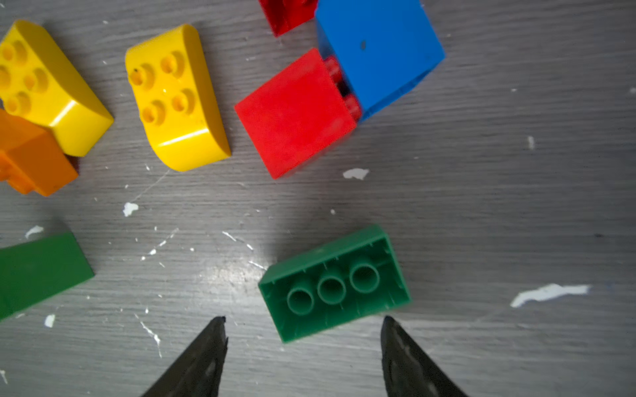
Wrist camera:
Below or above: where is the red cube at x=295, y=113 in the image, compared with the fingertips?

above

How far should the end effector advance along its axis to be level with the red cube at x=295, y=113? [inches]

1.1

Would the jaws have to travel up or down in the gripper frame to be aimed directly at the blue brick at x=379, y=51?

up

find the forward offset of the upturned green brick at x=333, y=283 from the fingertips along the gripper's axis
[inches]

0.7

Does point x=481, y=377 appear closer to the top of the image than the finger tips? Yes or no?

no

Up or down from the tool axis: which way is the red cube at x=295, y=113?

up

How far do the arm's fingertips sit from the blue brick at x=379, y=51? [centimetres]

10.4

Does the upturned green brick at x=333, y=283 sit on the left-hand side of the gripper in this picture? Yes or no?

no

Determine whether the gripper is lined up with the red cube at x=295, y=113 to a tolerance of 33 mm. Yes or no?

no

